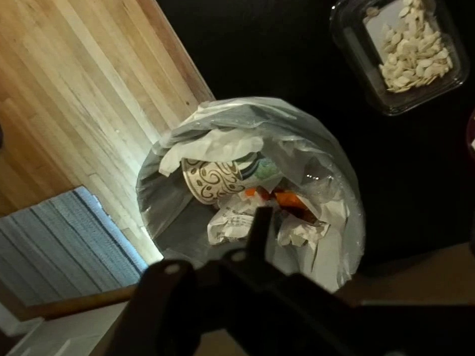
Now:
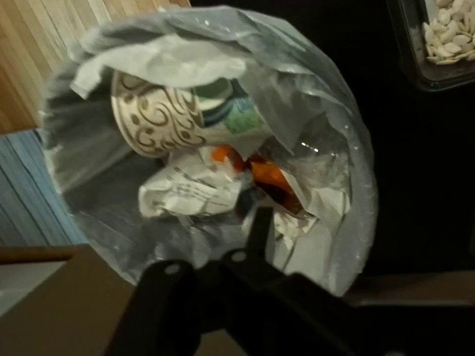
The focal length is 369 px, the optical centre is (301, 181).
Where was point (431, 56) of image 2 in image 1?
[389, 88]
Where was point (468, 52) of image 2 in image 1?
[415, 81]
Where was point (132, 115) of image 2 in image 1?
[197, 181]
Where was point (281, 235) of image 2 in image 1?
[306, 240]
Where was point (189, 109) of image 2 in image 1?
[232, 170]
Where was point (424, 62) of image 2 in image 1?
[385, 93]
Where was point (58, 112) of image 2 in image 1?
[147, 186]
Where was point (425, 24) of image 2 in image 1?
[381, 65]
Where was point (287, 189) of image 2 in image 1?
[303, 207]
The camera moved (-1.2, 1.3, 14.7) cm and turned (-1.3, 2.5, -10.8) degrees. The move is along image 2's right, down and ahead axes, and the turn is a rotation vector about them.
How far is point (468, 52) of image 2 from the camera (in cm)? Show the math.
Match in image 1: (415, 81)
Lens distortion: small
Corrected for the turn = (415, 81) rotated by (1.3, -2.5, 10.8) degrees = (416, 95)
Shift in x = 416 - 468 = -52 px
Pixels from centre = 416 - 301 = 115 px
Depth = (focal length × move right - pixels from centre × move ahead) / shift = (369 × (-1.2) - 115 × 14.7) / (-52) = (-442.8 - 1690.5) / (-52) = -2133.3 / (-52) = 41.0 cm
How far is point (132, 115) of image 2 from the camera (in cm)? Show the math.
Match in image 1: (197, 181)
Lens distortion: small
Corrected for the turn = (197, 181) rotated by (1.3, -2.5, 10.8) degrees = (182, 151)
Shift in x = 182 - 132 = 50 px
Pixels from centre = 182 - 301 = -119 px
Depth = (focal length × move right - pixels from centre × move ahead) / shift = (369 × (-1.2) - (-119) × 14.7) / 50 = (-442.8 - (-1749.3)) / 50 = 1306.5 / 50 = 26.1 cm
